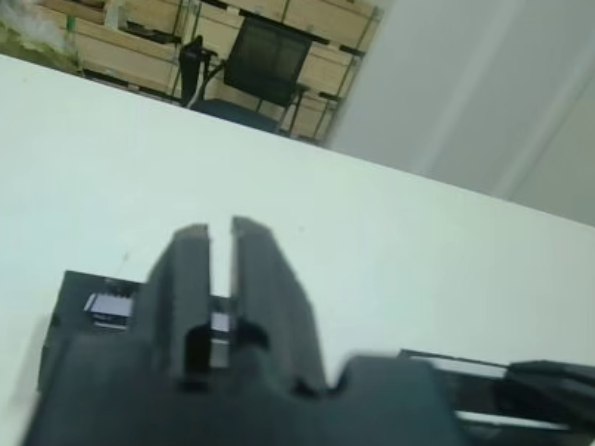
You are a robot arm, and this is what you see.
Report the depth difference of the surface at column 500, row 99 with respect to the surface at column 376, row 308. around 8.6 feet
